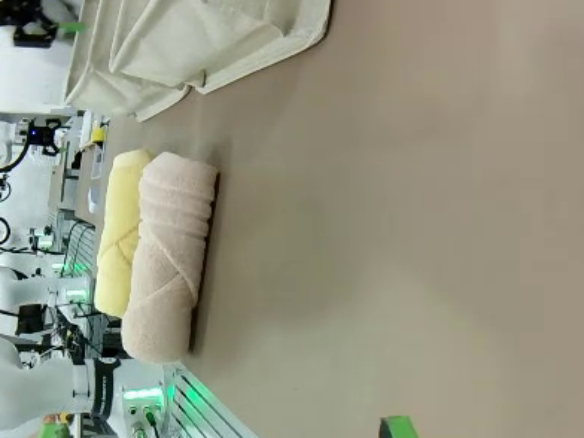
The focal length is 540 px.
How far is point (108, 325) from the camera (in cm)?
211.7
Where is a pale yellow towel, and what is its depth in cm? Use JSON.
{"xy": [122, 213], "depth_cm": 69.1}
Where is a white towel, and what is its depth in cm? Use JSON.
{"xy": [176, 188], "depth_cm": 52.7}
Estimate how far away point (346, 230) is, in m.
0.35
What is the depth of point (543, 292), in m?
0.21
